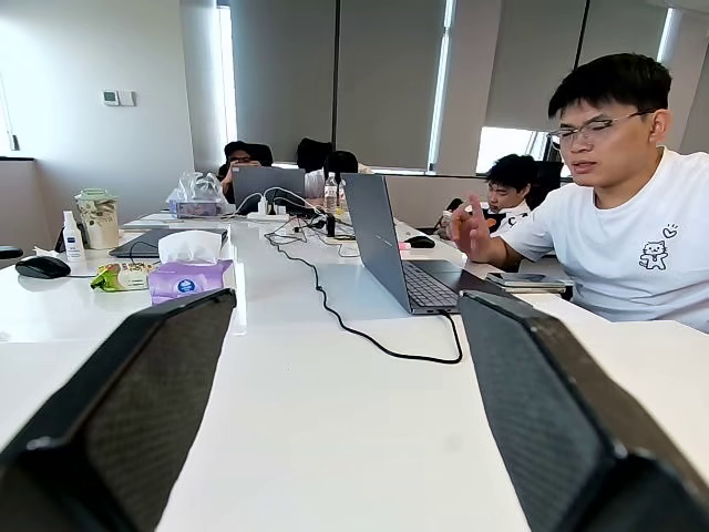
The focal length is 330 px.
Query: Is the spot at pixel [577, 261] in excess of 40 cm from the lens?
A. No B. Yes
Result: B
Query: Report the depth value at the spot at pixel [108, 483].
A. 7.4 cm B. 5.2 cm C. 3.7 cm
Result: B
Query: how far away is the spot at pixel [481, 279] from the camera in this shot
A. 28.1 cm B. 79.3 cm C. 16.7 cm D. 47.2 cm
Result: B
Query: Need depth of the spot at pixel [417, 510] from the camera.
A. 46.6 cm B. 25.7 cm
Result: B
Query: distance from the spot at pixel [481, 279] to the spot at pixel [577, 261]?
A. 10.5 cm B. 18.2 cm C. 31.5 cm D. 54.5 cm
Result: C
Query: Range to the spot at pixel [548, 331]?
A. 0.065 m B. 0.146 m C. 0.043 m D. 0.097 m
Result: A
